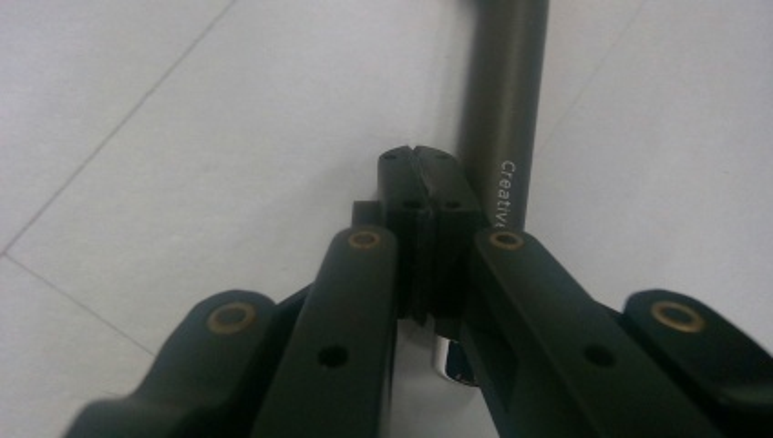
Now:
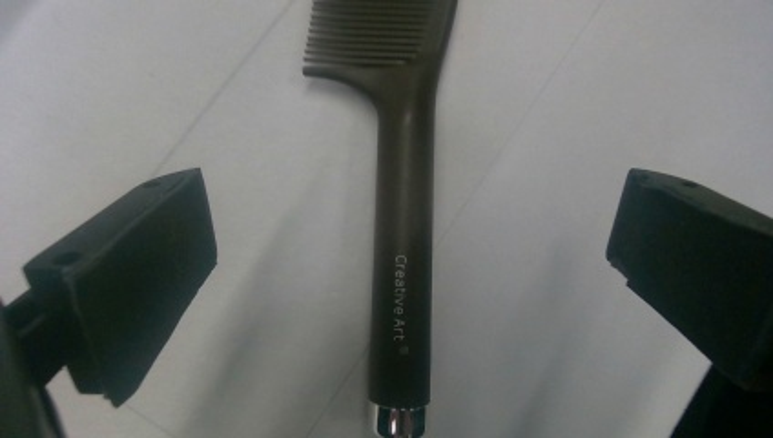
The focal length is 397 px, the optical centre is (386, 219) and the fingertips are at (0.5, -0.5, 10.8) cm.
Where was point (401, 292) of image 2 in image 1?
[506, 205]
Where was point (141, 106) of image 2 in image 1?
out of view
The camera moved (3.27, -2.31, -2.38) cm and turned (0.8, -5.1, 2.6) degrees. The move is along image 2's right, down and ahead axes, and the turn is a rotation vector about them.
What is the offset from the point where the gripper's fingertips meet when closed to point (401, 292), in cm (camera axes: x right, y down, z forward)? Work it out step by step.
Same point in image 1: (506, 205)
Lens distortion: small
With the camera's turn undone = (506, 205) rotated by (-0.8, 5.1, -2.6) degrees = (545, 204)
Shift in x = 545 − 401 = 144 px
Pixels from centre = 545 − 386 = 159 px
Depth = (focal length × move right − pixels from centre × move ahead) / shift = (397 × 3.27 − 159 × (-2.38)) / 144 = (1298.19 − (-378.42)) / 144 = 1676.61 / 144 = 11.6 cm
Right of the camera = (x − centre x) × depth / focal length = (401 − 386) × 11.6 / 397 = 0.4 cm
Down from the camera = (y − centre y) × depth / focal length = (292 − 219) × 11.6 / 397 = 2.1 cm
Offset = (right, down, depth) − fingertips = (0.4, 2.1, 11.6) − (0.5, -0.5, 10.8) = (-0.1, 2.6, 0.8) cm
Between the fingers? no
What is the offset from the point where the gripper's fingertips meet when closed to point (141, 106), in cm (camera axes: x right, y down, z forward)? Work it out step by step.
Same point in image 1: out of view, so can't triangulate
Depth by eye ≈ 13.2 cm
Right of the camera = (x − centre x) × depth / focal length = (141 − 386) × 13.2 / 397 = -8.1 cm
Down from the camera = (y − centre y) × depth / focal length = (106 − 219) × 13.2 / 397 = -3.8 cm
Offset = (right, down, depth) − fingertips = (-8.1, -3.8, 13.2) − (0.5, -0.5, 10.8) = (-8.6, -3.3, 2.4) cm
Between the fingers? no
